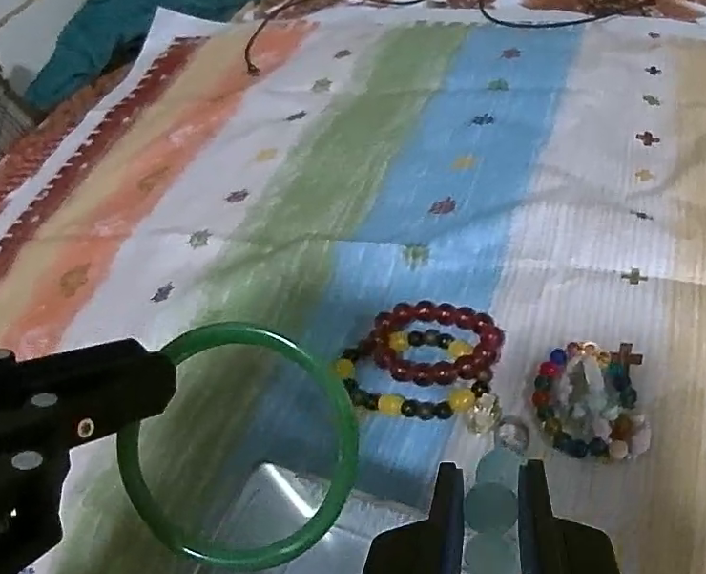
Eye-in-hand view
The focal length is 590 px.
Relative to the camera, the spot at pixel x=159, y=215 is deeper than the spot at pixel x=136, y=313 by 8.2 cm.
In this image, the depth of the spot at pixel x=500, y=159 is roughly 43.4 cm.
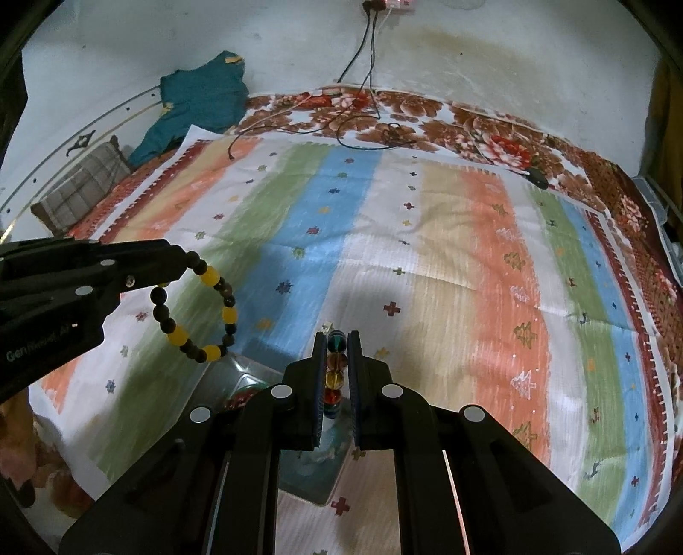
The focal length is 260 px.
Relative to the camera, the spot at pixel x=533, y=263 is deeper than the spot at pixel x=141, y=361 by 10.0 cm.
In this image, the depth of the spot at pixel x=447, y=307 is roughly 30.4 cm.
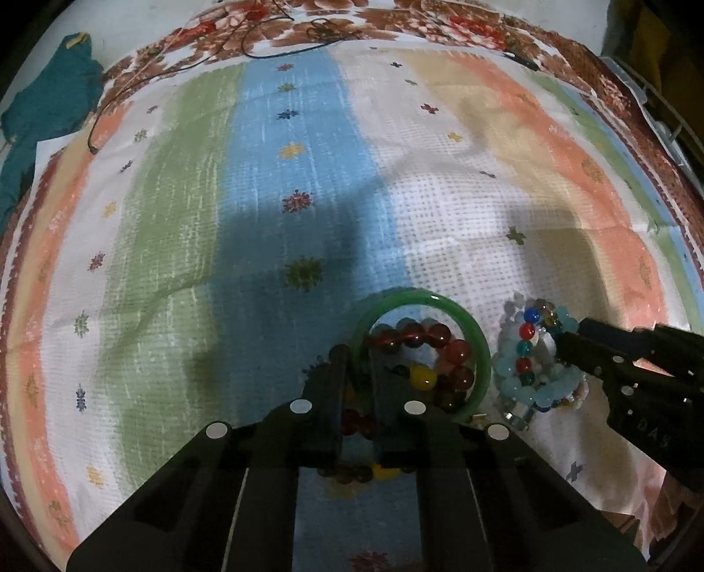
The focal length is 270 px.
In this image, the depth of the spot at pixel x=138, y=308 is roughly 13.3 cm.
